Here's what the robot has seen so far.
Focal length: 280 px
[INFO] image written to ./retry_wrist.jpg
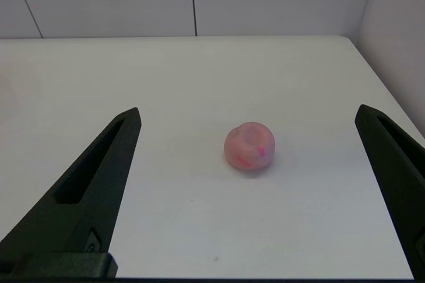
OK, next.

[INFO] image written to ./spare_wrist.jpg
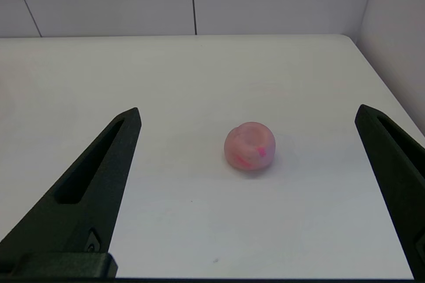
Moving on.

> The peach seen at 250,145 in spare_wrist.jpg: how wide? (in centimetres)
about 6.4 cm
